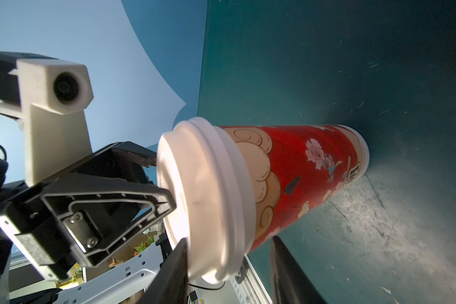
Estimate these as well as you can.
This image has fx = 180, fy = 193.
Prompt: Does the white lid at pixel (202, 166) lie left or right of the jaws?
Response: For the white lid at pixel (202, 166), it's left.

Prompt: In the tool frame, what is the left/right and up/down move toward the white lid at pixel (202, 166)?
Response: Shift 1.1cm left and 4.8cm up.

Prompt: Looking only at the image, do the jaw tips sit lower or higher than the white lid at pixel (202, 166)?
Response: The jaw tips are lower in the image.

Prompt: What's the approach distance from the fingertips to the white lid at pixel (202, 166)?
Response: Around 0.5cm to go.

